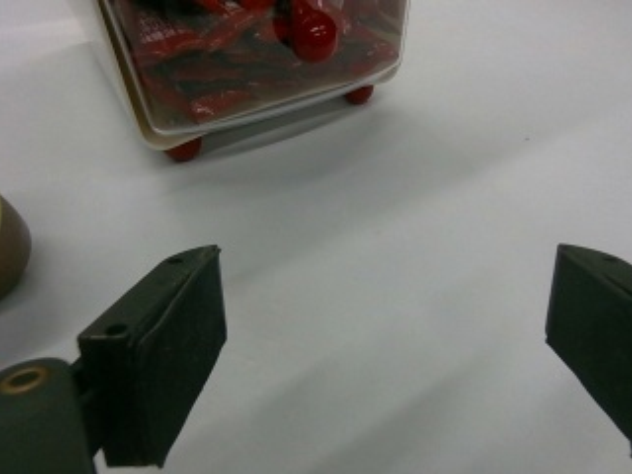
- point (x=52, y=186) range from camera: 18 cm
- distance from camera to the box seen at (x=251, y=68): 16 cm
